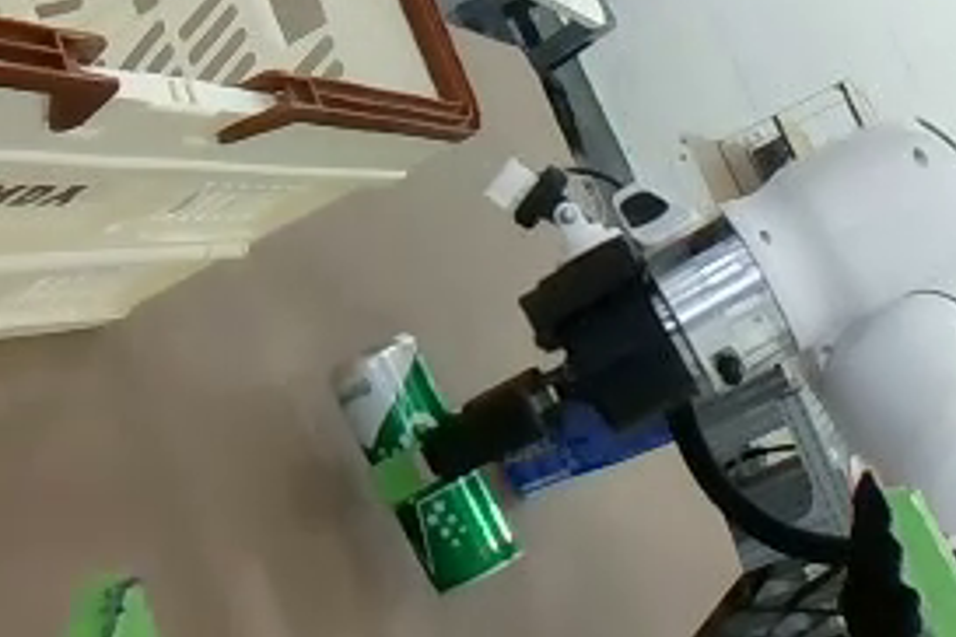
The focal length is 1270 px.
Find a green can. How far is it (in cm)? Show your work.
Pixel: (453, 523)
Endpoints: (363, 354), (482, 576)
Size in pixels = sqrt((482 - 363)**2 + (576 - 354)**2) = 252 px
Physical size ~ 13.7 cm
Distance from the camera = focal length * physical size / size in pixels = 1270 * 13.7 / 252 = 69.0 cm
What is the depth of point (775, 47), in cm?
461.2
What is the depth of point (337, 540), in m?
0.655
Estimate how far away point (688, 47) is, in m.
4.763
